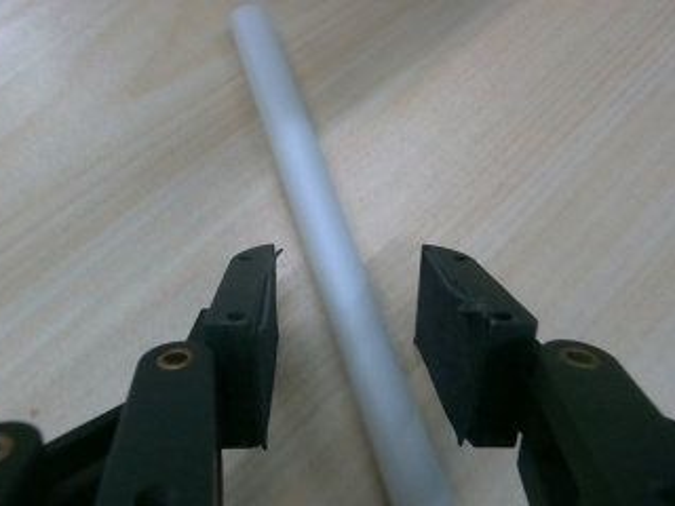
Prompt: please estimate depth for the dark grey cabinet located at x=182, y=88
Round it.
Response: not in this picture

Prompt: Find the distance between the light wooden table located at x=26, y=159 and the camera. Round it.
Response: 5 inches

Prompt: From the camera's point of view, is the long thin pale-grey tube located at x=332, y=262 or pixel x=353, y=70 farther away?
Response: pixel x=353, y=70

